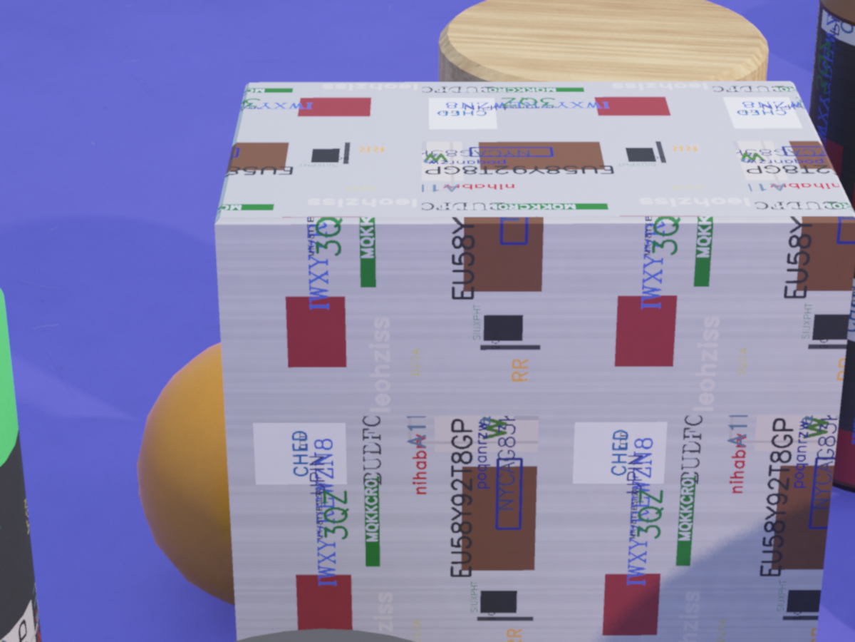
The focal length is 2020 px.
From the camera, how far is the spot at pixel (231, 526)? Measure in mm.
Answer:
340
Give the depth of the spot at pixel (543, 269) relative to the camera. Measure in mm.
Answer:
318
what depth is the spot at pixel (609, 274) at
Measure in mm.
Answer:
319
How much distance separates the camera from the spot at pixel (513, 373)? Measure in mm.
Answer:
327
How far away does the spot at pixel (707, 203) sit from the point where this was shot? Measure in mm.
Answer:
320
Say how far the spot at pixel (627, 175) is from the spot at pixel (231, 526). Measure in mm.
Answer:
88
What's the camera depth reading for the spot at pixel (388, 636)? Measure in mm.
Answer:
316
